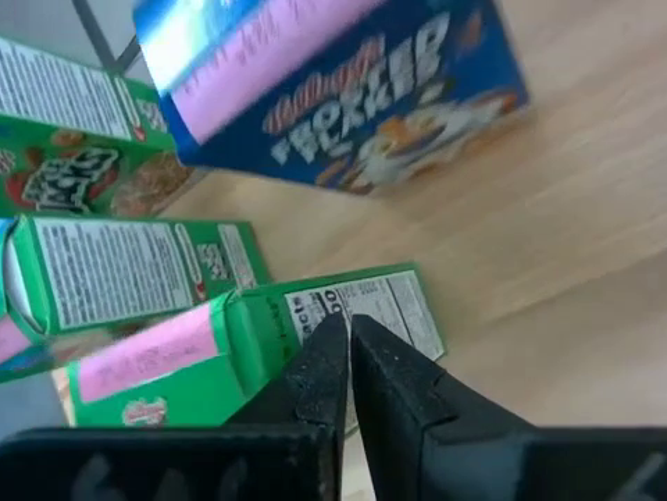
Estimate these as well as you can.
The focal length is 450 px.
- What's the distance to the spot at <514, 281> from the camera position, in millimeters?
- Looks like 184 millimeters.
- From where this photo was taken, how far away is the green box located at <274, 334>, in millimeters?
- The camera is 101 millimeters from the green box located at <274, 334>.
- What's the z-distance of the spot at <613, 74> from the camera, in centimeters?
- Roughly 16.7 centimeters from the viewpoint.
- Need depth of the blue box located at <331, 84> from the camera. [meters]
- 0.097 meters, roughly.
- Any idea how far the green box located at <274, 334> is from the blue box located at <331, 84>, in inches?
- They're about 2.2 inches apart.
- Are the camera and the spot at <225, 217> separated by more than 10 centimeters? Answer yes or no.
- Yes
